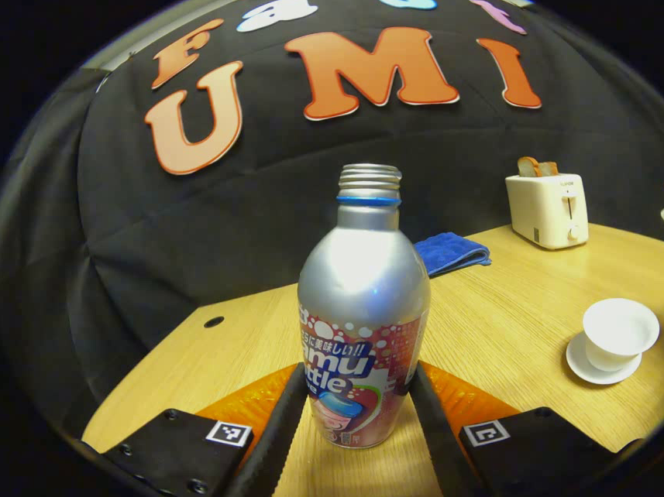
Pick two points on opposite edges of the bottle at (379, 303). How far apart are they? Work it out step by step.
Real size ≈ 5.2 cm
Opposite edges: (299, 310), (429, 300)
Apparent size = √((429 − 299)² + (310 − 300)²) = 130 px
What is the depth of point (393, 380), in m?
0.100
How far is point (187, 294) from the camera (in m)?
0.551
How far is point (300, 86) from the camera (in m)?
0.384
